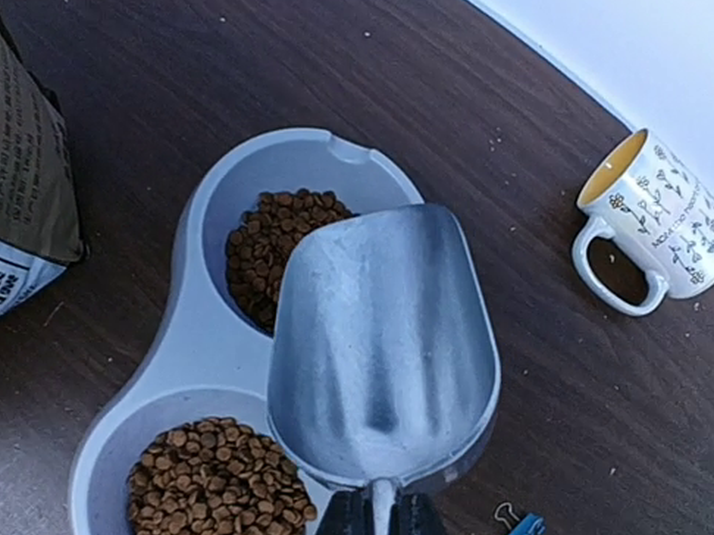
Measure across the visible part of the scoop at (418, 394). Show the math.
Real size ~ 5.4 cm
Edges: (274, 435), (498, 373)
Size in the image = sqrt((498 - 274)**2 + (435 - 373)**2) = 232 px
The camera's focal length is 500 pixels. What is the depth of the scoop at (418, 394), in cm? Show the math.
Depth = focal length * real size / size in the image = 500 * 5.4 / 232 = 11.6 cm
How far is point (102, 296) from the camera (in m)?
0.264
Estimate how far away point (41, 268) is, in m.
0.223
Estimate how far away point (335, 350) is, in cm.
12.4
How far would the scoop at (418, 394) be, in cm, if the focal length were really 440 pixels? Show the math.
Depth = focal length * real size / size in the image = 440 * 5.4 / 232 = 10.2 cm
